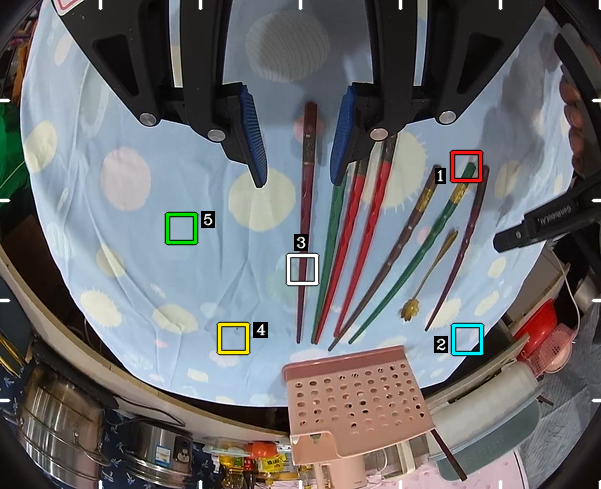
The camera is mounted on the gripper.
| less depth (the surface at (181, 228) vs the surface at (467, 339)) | surface at (181, 228) |
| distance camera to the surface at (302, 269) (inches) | 7.6 |
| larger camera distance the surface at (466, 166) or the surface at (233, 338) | surface at (233, 338) |
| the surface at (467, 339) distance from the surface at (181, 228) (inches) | 19.3 |
